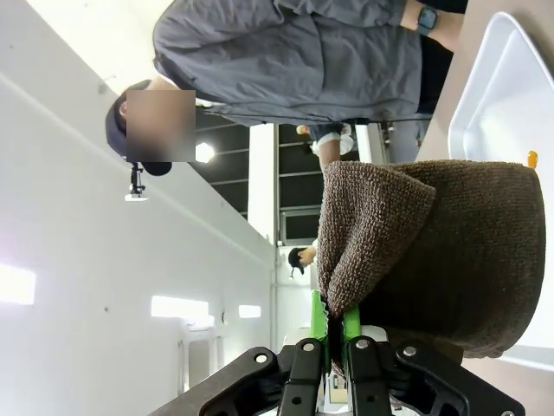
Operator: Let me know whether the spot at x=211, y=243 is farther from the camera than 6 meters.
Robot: Nope.
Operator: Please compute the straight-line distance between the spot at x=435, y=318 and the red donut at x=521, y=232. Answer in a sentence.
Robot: This photo doesn't show any red donut.
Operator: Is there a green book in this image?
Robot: Nope.
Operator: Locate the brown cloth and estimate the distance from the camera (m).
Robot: x=450, y=251, 0.12 meters
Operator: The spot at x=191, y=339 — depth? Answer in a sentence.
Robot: The depth of the spot at x=191, y=339 is 2.91 meters.
